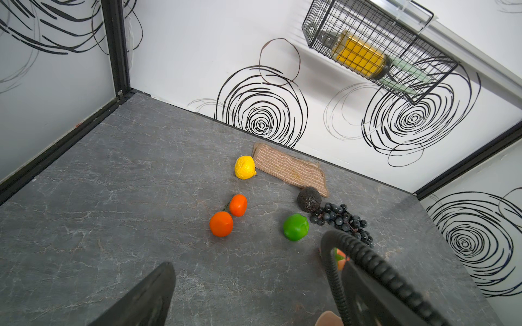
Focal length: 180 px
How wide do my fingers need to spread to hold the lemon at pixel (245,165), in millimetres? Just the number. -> 49
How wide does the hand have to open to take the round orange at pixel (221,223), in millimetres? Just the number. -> 42
